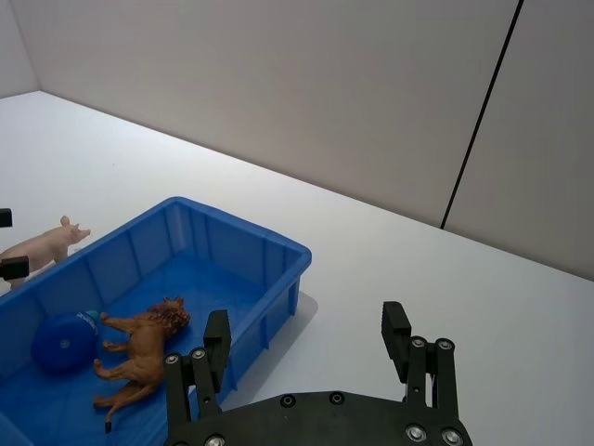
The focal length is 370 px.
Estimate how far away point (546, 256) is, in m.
0.45
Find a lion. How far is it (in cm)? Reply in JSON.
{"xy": [155, 325], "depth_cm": 31.2}
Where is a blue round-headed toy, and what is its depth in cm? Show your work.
Position in the image: (65, 343)
Opposite edges: (64, 313), (64, 372)
Apparent span = 372 − 313 = 59 px
True span ≈ 4.7 cm
Distance from the camera = focal length × true span ÷ apparent span = 370 × 4.7 ÷ 59 = 29.5 cm
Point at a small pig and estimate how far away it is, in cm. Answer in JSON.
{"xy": [48, 246], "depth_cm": 37.0}
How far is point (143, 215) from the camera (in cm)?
36.6
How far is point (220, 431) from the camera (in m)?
0.10
